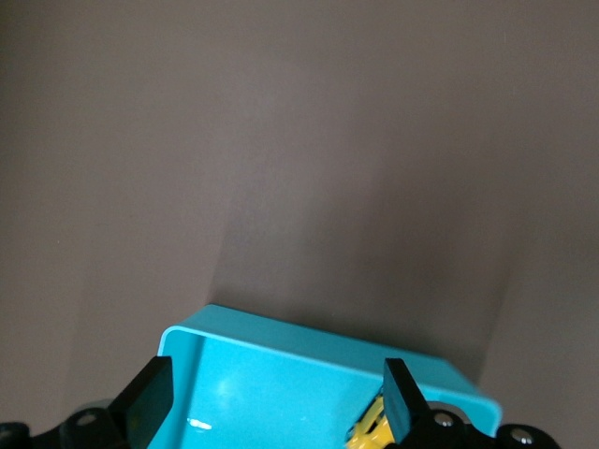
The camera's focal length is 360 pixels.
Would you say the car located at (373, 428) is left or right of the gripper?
Right, no doubt.
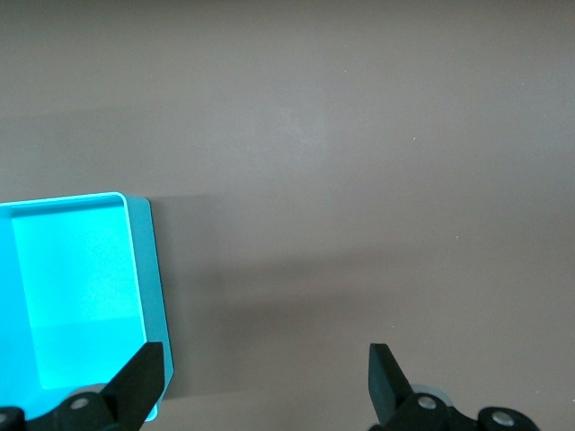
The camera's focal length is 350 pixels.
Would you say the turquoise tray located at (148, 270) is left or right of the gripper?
Left, no doubt.
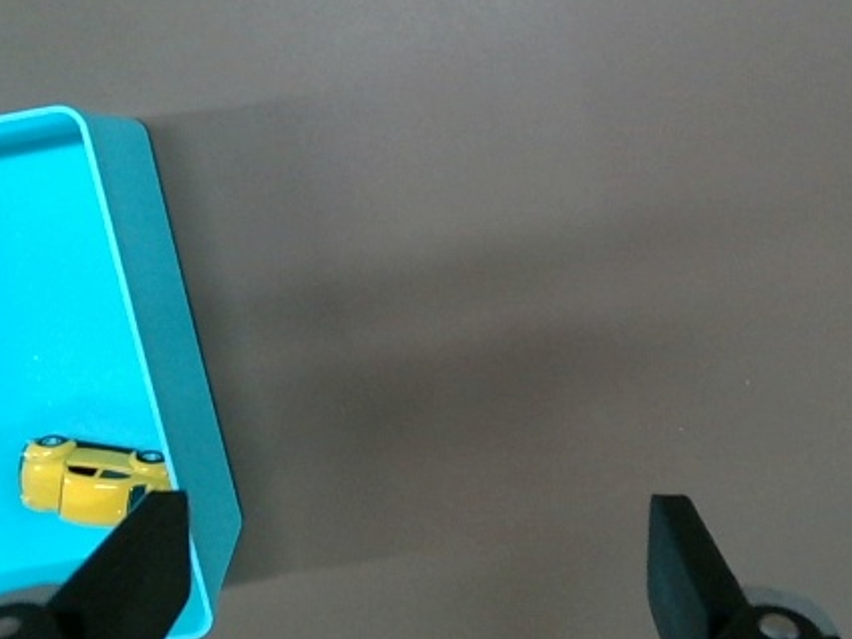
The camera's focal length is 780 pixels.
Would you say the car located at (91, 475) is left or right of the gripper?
Left, no doubt.
